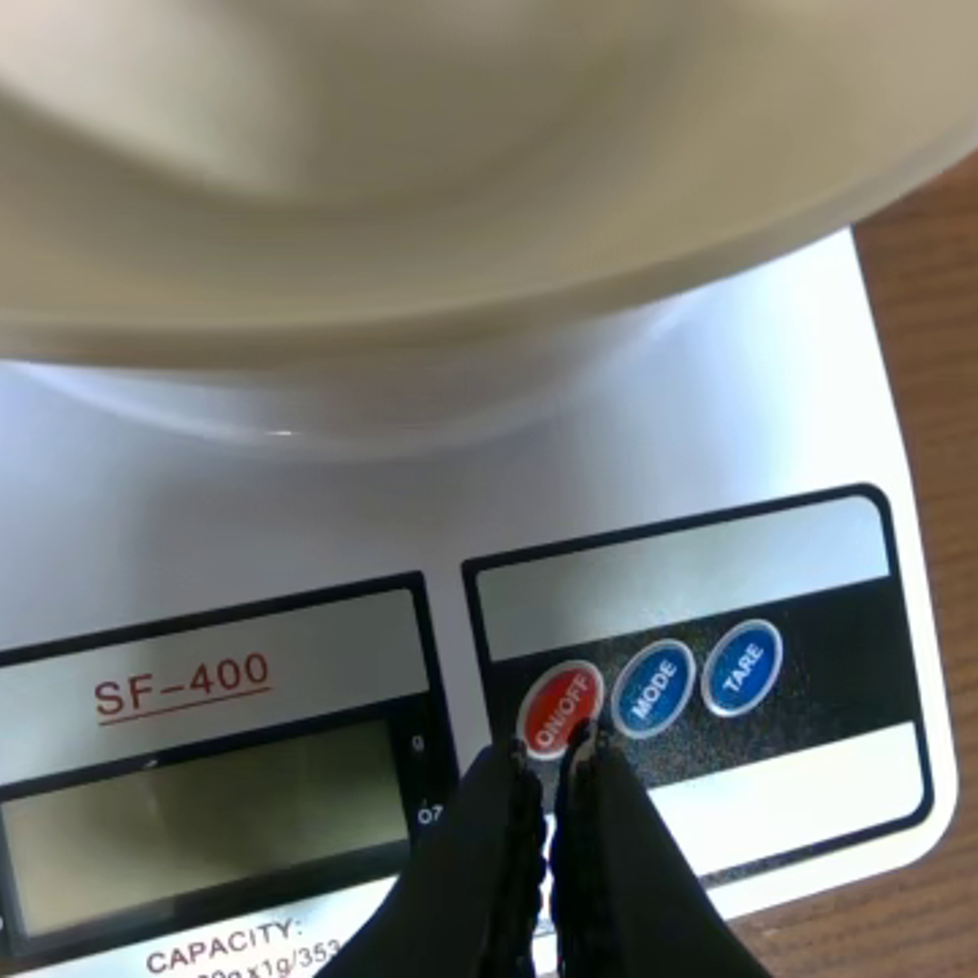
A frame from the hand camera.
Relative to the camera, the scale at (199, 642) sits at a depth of 119 mm.
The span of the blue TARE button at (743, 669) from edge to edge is 11 mm.
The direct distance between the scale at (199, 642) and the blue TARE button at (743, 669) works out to 79 mm.
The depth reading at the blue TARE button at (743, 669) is 135 mm.
